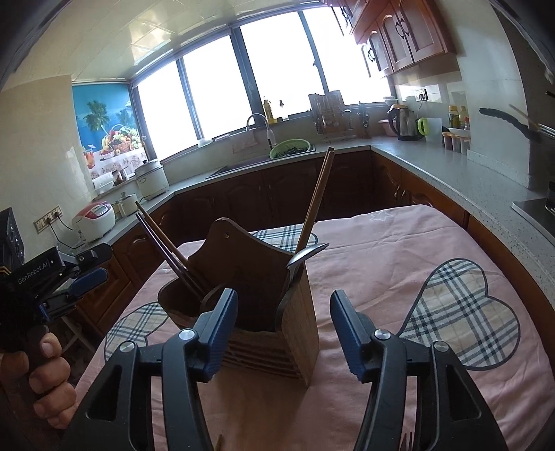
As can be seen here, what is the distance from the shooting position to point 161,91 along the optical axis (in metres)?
1.759

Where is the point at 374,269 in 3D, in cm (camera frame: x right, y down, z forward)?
(15.3, 5.2, 32.7)

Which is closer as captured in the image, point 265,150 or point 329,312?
point 329,312

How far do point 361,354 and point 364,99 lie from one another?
2.545 m

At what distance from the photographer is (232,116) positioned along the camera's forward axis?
202.4cm

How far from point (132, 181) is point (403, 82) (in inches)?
101.12

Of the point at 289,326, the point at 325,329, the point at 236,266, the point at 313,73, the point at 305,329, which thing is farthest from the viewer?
the point at 313,73

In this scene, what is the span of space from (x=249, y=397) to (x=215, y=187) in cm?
151.3

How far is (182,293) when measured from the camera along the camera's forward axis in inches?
8.39

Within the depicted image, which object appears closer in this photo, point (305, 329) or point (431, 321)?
point (305, 329)

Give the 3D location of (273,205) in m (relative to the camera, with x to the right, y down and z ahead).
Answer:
(-0.062, -0.236, 1.558)

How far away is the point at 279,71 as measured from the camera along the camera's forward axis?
5.822ft

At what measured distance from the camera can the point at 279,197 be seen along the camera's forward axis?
152.2 cm

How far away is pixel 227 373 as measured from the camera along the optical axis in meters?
0.232

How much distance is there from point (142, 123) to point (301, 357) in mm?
2746

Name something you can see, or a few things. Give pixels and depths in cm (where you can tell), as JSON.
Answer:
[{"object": "kettle", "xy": [402, 123], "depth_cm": 109.9}, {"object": "spoon", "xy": [305, 256]}, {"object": "wooden utensil holder", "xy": [263, 295], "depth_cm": 20.6}, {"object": "sink", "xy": [242, 164]}]

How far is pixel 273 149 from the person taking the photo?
164.3cm

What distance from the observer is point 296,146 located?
168.5 centimetres
